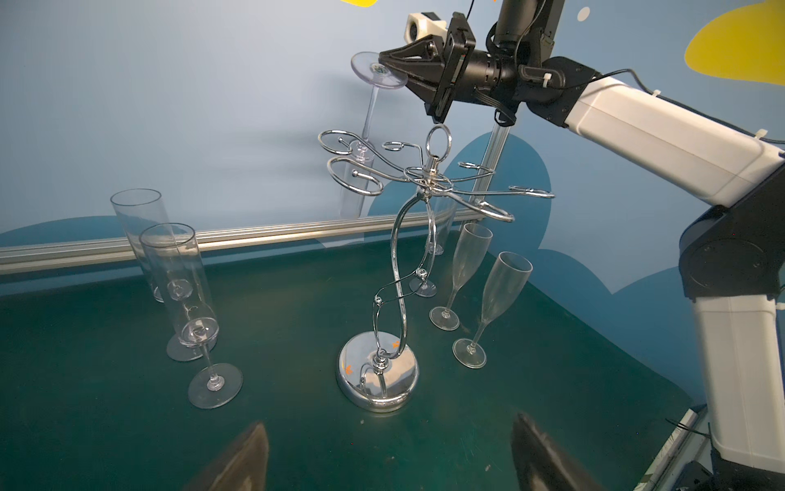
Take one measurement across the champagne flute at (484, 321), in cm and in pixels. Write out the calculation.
Real span ≈ 21.7 cm
Opposite edges: (463, 364), (519, 255)
Span in the image = √((519 - 463)² + (364 - 255)²) = 123 px
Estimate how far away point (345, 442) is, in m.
0.380
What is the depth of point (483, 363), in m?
0.531
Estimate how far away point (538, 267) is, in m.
0.811
